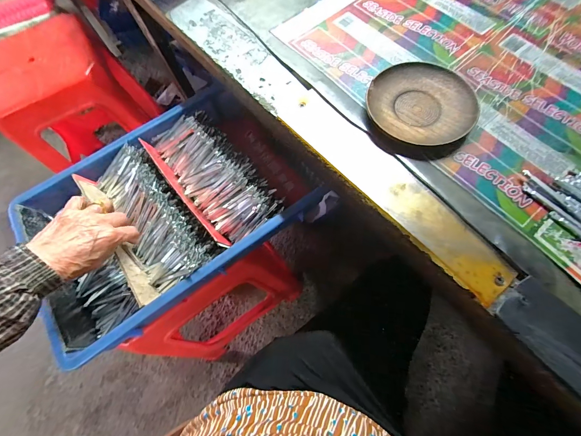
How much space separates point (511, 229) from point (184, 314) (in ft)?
1.522

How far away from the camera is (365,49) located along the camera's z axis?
0.354 metres

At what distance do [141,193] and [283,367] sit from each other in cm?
31.8

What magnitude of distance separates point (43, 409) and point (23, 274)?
91.2 cm

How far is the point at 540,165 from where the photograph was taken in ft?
0.914

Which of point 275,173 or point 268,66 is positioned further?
point 275,173

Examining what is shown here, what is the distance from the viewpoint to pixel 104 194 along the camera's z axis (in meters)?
0.453

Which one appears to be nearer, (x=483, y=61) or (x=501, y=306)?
(x=501, y=306)

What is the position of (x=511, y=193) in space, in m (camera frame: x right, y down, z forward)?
(0.219, -0.024, 0.269)

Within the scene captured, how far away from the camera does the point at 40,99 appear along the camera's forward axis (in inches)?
23.97

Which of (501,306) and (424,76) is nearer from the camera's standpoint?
(501,306)

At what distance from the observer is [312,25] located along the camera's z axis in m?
0.379

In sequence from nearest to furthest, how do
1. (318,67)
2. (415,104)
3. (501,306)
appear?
(501,306) → (415,104) → (318,67)

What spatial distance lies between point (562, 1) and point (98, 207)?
2.178 ft

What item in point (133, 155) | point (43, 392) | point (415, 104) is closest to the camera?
point (415, 104)

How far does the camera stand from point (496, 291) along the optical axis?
237mm

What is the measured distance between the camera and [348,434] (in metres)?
0.281

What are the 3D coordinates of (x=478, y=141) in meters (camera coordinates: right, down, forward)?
(0.202, -0.082, 0.292)

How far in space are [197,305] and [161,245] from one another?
0.130 m

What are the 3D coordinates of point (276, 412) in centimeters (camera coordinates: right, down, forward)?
(-1.6, 22.0, 30.7)

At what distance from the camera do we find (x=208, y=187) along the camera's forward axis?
418mm

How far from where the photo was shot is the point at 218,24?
1.307 feet

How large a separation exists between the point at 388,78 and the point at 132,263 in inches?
16.49
